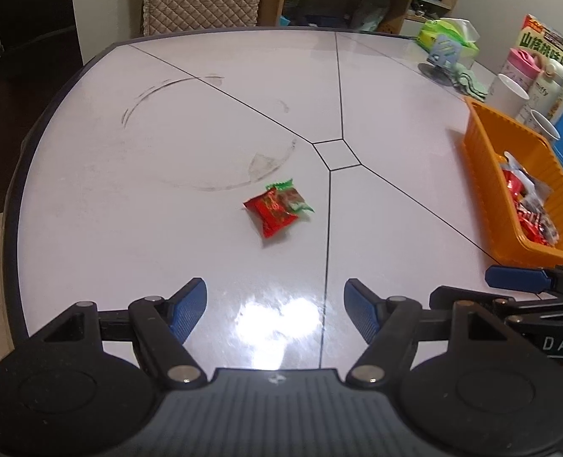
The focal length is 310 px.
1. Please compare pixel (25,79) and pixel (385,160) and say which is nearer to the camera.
pixel (385,160)
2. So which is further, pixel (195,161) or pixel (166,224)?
pixel (195,161)
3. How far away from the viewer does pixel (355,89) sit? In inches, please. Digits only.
18.1
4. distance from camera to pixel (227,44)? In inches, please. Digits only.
19.0
